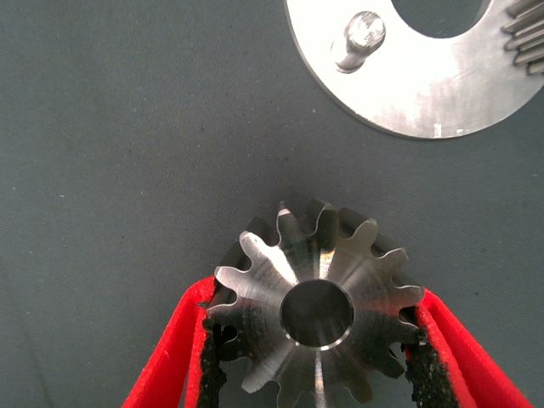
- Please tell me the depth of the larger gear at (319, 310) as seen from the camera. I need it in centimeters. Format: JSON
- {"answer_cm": 7.5}
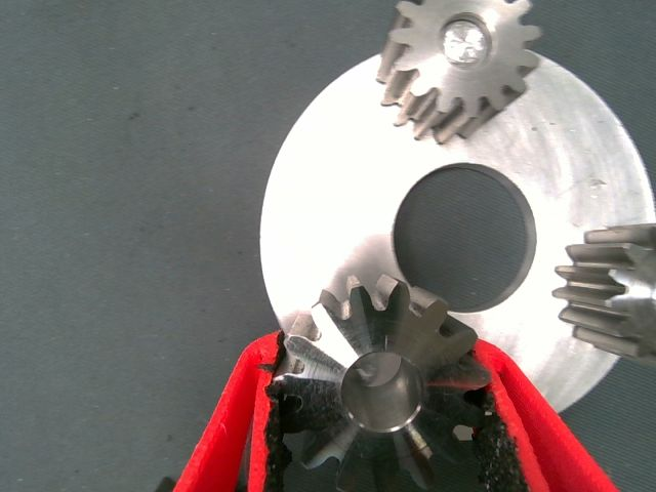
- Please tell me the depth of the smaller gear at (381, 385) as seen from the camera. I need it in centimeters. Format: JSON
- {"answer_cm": 7.9}
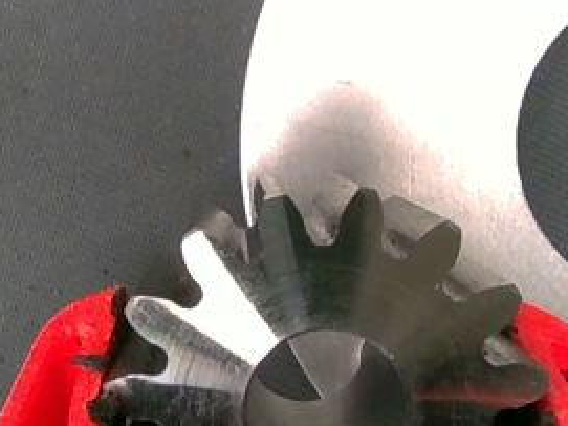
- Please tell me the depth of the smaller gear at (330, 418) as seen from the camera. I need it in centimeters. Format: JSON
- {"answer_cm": 8.0}
